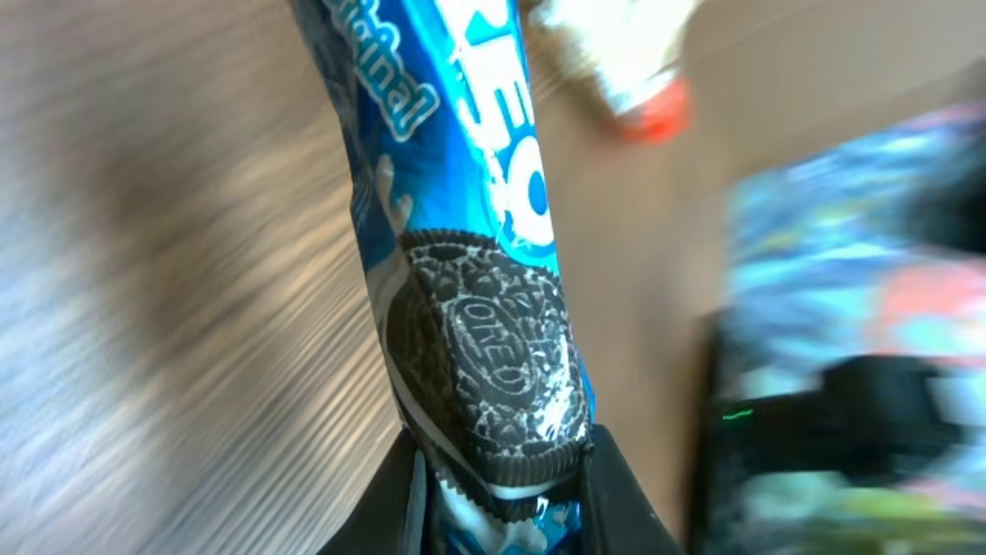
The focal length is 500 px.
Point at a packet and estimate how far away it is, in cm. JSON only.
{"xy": [419, 60], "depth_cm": 6.7}
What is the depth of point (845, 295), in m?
0.927
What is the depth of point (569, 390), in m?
0.076
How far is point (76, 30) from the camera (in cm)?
15.9
